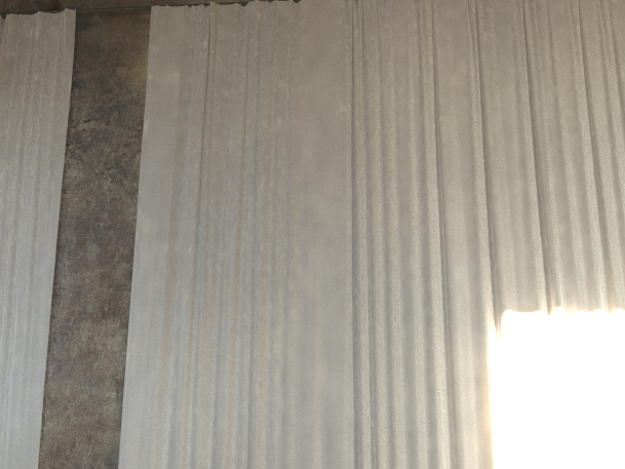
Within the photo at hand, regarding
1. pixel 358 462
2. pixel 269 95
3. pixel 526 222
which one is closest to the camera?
pixel 358 462

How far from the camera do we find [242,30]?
11720 mm

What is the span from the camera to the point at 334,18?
11.7 meters

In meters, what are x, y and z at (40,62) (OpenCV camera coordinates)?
(-3.45, -2.16, 11.66)

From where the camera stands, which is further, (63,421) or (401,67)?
(401,67)

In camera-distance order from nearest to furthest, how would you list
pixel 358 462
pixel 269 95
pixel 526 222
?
pixel 358 462 → pixel 526 222 → pixel 269 95

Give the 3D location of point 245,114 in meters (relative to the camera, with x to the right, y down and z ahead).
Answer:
(-0.82, -1.44, 11.24)

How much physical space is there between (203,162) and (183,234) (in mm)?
954

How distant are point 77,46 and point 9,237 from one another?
2.82 metres

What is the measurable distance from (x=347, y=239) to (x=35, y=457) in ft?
13.9

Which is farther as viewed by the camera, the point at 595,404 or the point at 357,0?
the point at 357,0

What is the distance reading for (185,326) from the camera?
394 inches

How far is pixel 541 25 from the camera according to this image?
11550 millimetres

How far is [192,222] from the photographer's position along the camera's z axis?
10563mm

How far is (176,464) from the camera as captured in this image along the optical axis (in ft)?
30.6

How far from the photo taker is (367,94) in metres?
11.2

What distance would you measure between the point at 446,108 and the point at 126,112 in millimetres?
3934

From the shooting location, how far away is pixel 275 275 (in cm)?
1028

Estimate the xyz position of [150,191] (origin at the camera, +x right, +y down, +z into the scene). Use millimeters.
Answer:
(-1929, -505, 10802)

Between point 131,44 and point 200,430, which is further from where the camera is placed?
point 131,44

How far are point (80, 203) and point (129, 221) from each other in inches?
26.3

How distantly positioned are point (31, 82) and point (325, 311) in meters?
4.84

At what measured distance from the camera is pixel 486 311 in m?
9.99
